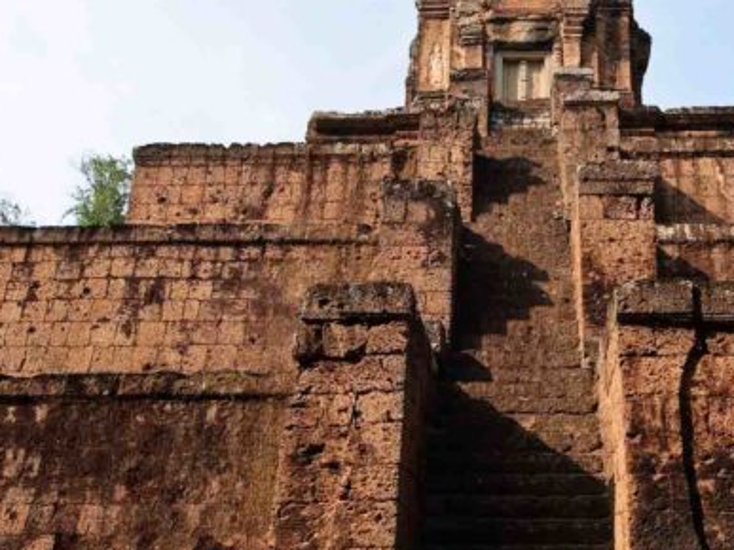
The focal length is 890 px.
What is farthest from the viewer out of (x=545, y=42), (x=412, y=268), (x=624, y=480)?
(x=545, y=42)

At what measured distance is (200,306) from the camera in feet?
39.8

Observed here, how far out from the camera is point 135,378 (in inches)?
332

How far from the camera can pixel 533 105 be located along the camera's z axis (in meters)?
17.9

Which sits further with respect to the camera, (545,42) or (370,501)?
(545,42)

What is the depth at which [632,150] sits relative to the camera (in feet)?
42.9

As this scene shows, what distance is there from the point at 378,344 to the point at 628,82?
1387 centimetres

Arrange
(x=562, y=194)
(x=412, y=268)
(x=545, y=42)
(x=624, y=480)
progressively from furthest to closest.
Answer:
(x=545, y=42) > (x=562, y=194) > (x=412, y=268) > (x=624, y=480)

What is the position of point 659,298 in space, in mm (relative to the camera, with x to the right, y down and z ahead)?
(2004, 157, 5928)

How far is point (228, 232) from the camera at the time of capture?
492 inches

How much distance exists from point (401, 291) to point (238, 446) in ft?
8.07

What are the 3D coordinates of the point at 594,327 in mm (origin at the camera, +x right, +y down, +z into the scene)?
(2292, 520, 8770)

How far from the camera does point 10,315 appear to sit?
1261 cm

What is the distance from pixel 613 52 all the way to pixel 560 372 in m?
12.6

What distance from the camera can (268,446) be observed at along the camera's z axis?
25.8 ft

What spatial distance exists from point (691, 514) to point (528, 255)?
5806 mm

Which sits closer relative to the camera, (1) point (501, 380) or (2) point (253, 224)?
(1) point (501, 380)

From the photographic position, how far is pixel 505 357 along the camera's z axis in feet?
28.4

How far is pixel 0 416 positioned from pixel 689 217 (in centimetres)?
930

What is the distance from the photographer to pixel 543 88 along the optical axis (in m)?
18.5

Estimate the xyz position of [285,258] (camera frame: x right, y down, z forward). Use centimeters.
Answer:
(-104, -21, 1223)

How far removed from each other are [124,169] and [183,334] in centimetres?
2095

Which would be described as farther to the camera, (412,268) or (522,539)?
(412,268)
